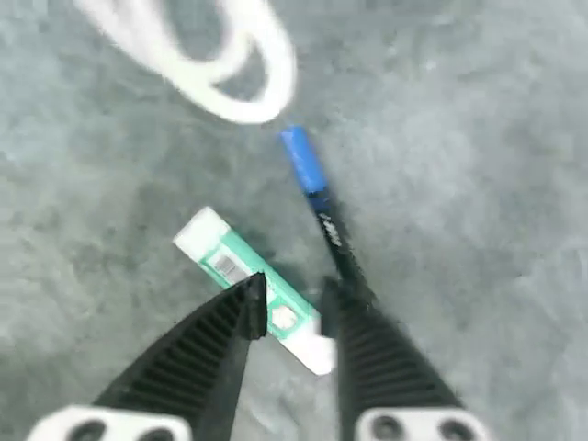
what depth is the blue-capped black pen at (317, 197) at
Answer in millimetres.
About 169 millimetres from the camera.
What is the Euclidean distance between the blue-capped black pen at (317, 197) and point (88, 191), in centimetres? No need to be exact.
Close to 9 centimetres.
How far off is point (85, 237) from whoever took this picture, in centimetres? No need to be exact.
18 centimetres.
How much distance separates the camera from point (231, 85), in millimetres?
Its depth is about 165 millimetres.
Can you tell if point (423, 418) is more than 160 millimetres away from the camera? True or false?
False.
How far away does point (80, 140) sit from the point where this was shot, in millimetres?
Depth: 168 millimetres.
